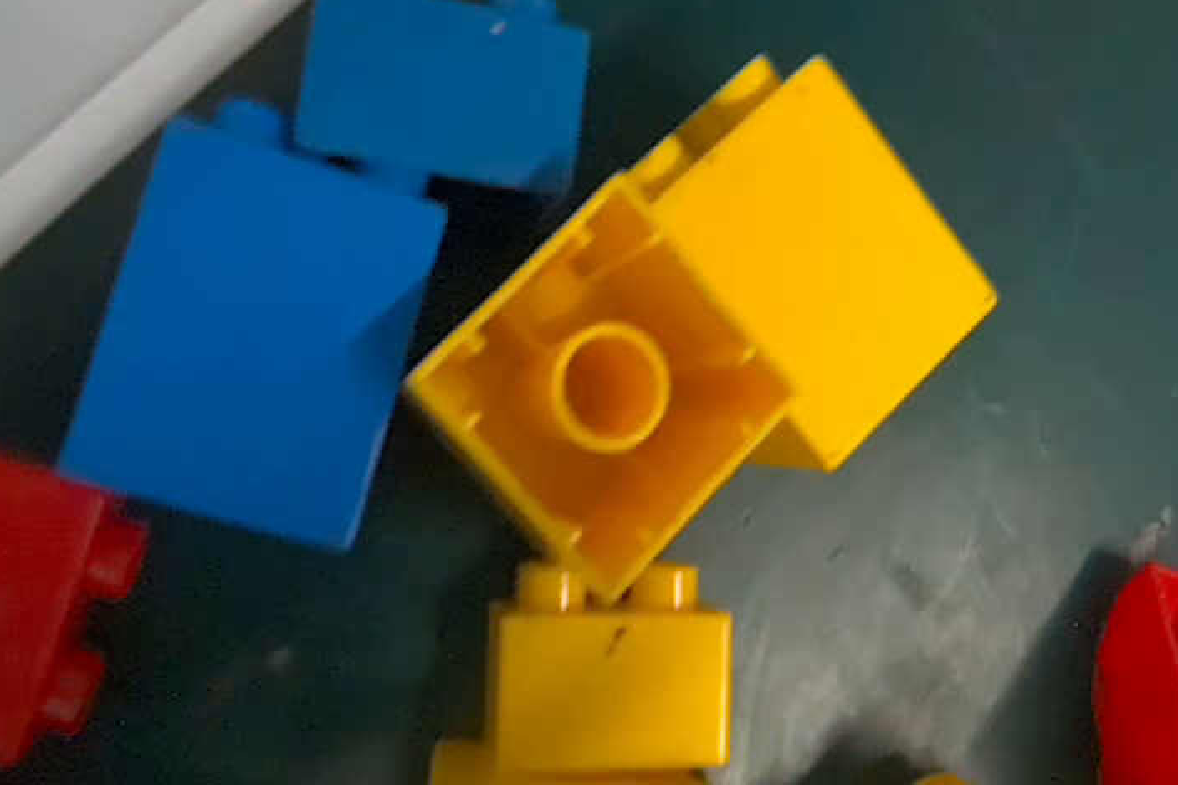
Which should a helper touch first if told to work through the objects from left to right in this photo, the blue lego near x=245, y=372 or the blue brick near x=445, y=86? The blue lego.
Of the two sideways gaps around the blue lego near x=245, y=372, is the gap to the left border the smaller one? Yes.
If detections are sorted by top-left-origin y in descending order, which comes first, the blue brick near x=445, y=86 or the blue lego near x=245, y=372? The blue lego.
